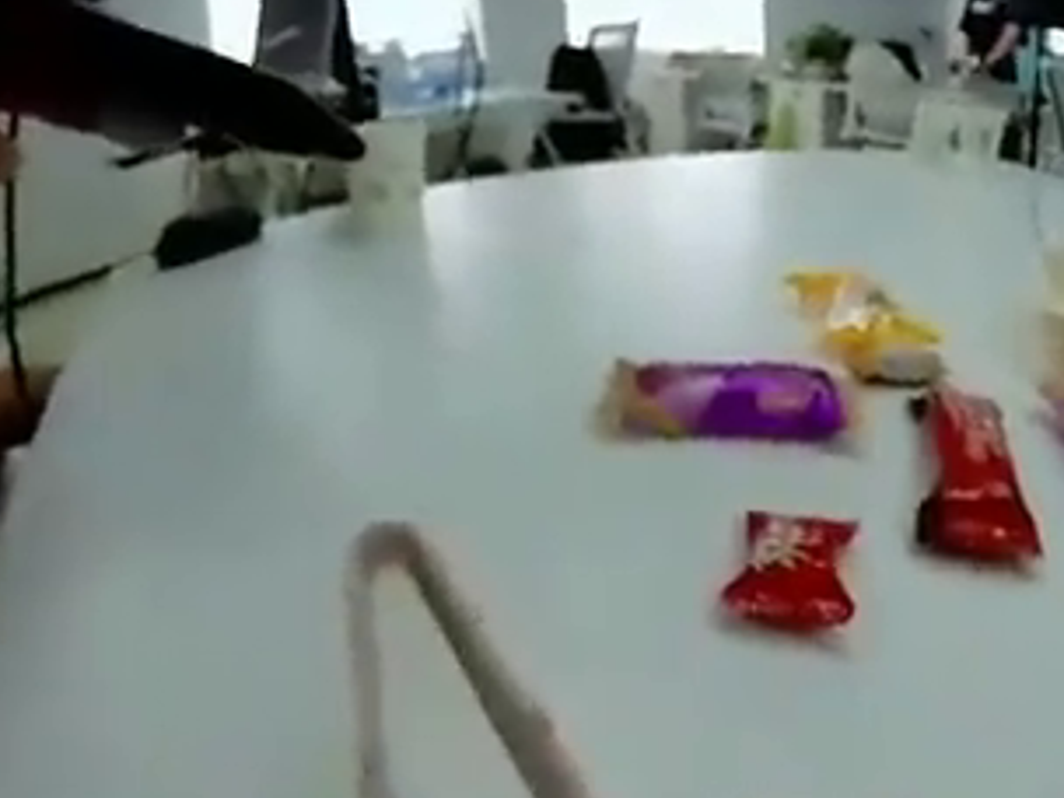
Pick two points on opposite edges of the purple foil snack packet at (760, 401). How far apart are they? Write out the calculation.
Physical size ≈ 8.3 cm
Opposite edges: (607, 395), (852, 405)
Size in pixels = √((852 − 607)² + (405 − 395)²) = 245 px
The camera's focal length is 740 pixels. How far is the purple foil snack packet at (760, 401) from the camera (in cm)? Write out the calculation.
Distance = focal length × physical size ÷ size in pixels = 740 × 8.3 ÷ 245 = 25.1 cm
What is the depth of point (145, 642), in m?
0.17
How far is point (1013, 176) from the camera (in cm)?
77.4
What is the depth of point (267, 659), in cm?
16.6
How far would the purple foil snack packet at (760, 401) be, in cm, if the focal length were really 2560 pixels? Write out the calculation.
Distance = focal length × physical size ÷ size in pixels = 2560 × 8.3 ÷ 245 = 86.7 cm
